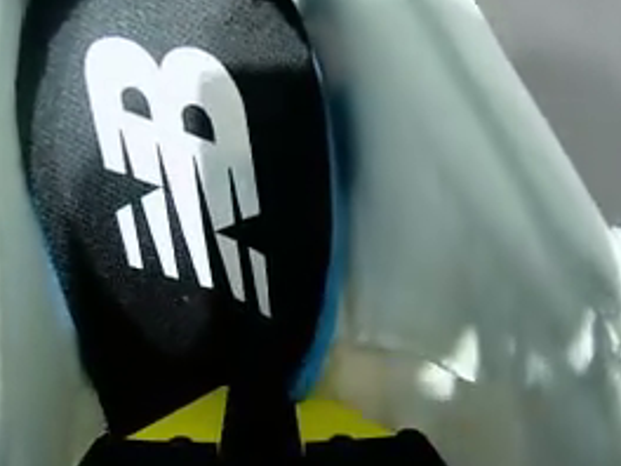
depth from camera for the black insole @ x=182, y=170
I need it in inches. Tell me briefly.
3.9 inches, roughly.
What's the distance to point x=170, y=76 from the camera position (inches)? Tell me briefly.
I'd say 3.8 inches.
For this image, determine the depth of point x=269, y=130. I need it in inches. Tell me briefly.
It's roughly 3.9 inches from the lens.
